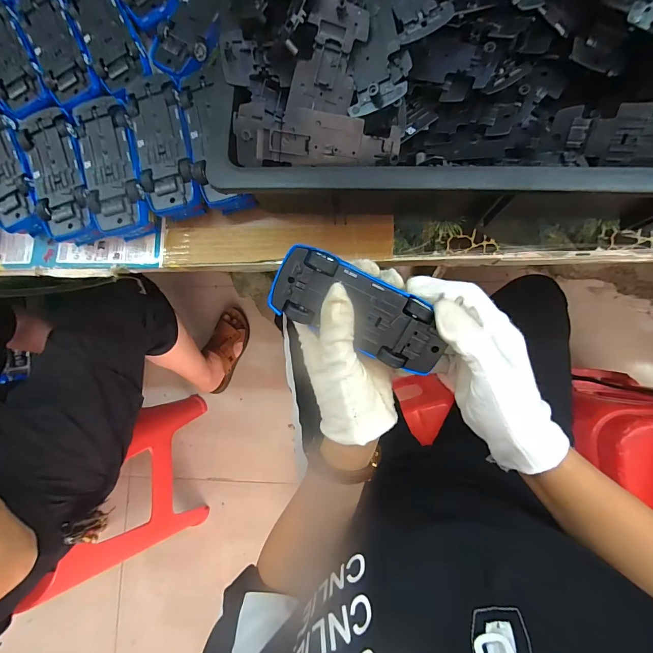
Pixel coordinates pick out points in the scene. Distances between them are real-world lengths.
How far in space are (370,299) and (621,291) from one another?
107.8 cm

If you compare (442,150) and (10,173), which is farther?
(10,173)

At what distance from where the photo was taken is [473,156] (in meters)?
0.282

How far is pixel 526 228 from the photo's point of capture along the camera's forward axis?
0.327m

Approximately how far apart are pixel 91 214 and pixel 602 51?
0.462 m

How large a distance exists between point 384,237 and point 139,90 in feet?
0.896

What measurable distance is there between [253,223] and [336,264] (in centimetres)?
16.0

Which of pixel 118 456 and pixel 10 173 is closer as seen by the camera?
pixel 10 173

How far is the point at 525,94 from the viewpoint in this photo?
0.283m

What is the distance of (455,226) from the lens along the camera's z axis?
0.333m

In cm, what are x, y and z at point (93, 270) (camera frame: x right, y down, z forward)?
(-24.9, -6.0, 37.3)

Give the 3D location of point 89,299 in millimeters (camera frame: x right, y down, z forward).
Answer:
(-412, -46, 606)

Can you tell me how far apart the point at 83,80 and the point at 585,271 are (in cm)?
117.4

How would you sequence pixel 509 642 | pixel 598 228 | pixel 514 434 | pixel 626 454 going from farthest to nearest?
pixel 626 454 > pixel 598 228 > pixel 514 434 > pixel 509 642

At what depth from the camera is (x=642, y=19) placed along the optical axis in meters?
0.243

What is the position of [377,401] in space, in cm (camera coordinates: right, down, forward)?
(3.7, 5.5, 25.4)

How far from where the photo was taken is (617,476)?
48.3 cm

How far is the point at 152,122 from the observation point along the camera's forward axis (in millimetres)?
333

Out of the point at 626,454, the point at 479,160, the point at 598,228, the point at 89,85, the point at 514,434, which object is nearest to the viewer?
the point at 514,434

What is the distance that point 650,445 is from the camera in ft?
1.565

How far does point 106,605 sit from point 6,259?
1.147m

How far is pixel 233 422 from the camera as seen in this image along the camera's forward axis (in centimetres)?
105.7

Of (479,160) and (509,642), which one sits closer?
(509,642)
